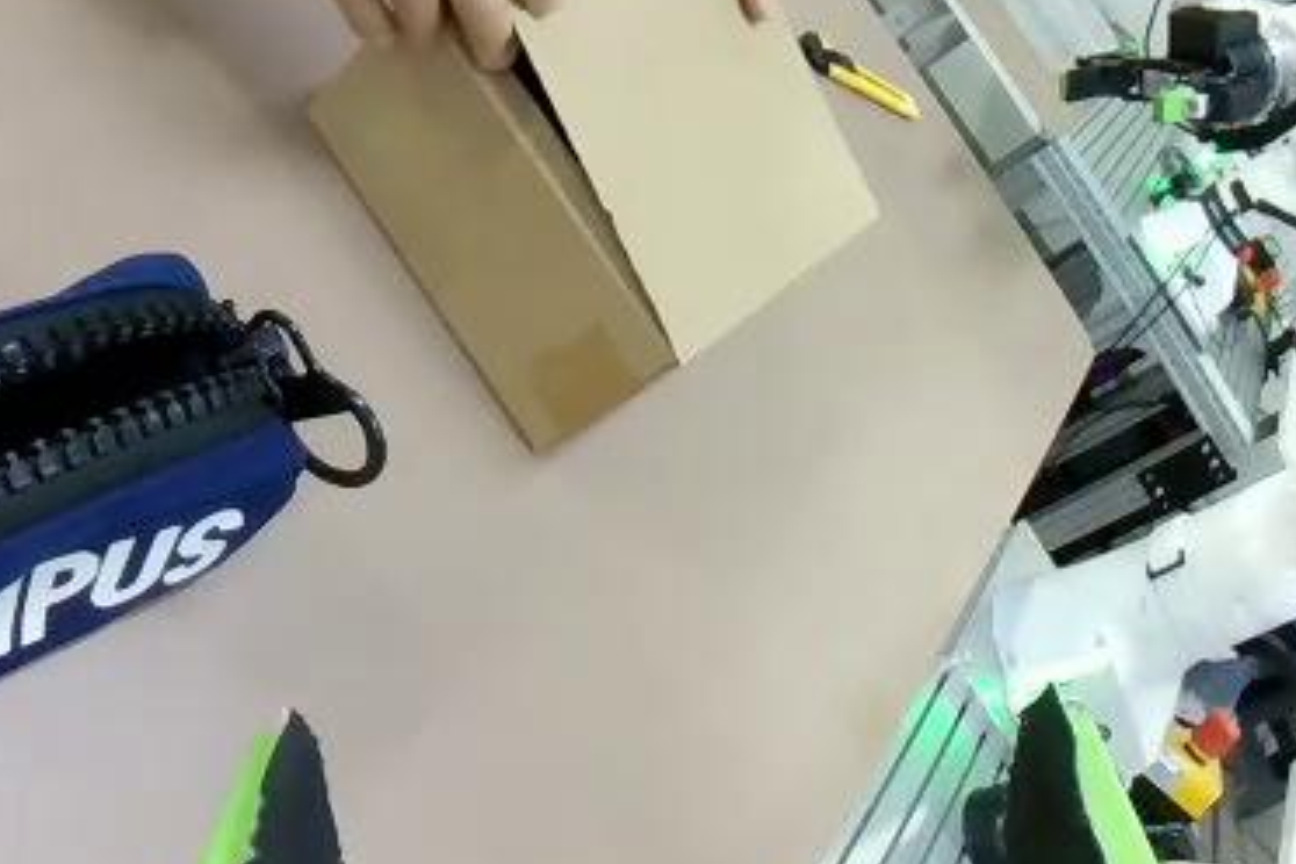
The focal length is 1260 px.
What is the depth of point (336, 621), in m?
0.427
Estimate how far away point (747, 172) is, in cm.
56.4
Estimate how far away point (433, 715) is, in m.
0.437
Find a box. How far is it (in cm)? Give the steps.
Pixel: (583, 249)
Edges: (524, 33), (719, 335)
Apparent size = sqrt((719 - 524)^2 + (335 - 33)^2) = 359 px
True size: about 14.3 cm
Depth = focal length * true size / apparent size = 1260 * 14.3 / 359 = 50.2 cm
